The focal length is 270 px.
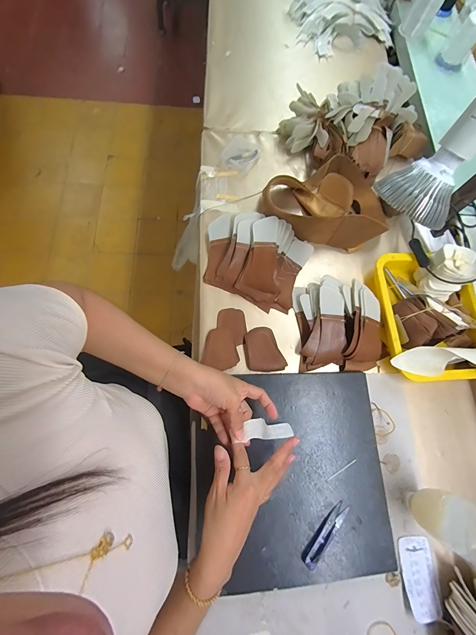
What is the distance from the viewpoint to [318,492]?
1.438 feet

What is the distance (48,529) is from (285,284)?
0.468 metres

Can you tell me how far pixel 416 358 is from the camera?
493 millimetres

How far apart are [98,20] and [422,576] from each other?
2.922 metres

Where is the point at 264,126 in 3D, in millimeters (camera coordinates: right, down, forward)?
(68, -490, 698)

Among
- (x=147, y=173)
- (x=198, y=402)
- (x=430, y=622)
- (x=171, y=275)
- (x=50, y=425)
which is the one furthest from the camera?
(x=147, y=173)

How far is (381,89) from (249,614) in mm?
986

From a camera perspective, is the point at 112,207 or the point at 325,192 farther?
the point at 112,207

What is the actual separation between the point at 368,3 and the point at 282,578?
4.578 feet

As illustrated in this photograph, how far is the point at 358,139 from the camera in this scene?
2.008 feet

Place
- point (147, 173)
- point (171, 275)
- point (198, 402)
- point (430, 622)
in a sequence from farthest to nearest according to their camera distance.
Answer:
point (147, 173)
point (171, 275)
point (430, 622)
point (198, 402)

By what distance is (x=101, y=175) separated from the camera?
1.433 m

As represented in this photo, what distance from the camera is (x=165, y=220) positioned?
4.526 ft

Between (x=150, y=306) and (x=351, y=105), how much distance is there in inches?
40.39

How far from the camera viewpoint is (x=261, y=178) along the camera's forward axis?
24.61 inches

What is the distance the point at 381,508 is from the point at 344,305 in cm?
34.1

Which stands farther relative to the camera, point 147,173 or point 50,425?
point 147,173

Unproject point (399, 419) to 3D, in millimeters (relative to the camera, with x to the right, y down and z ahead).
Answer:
(299, 189, 504)

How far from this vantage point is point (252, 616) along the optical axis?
400mm

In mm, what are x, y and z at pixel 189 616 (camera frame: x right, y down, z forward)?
(-55, 335, 305)

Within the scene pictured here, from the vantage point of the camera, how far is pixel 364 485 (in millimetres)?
444

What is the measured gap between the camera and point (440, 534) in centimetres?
36.8

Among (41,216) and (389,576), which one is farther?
(41,216)
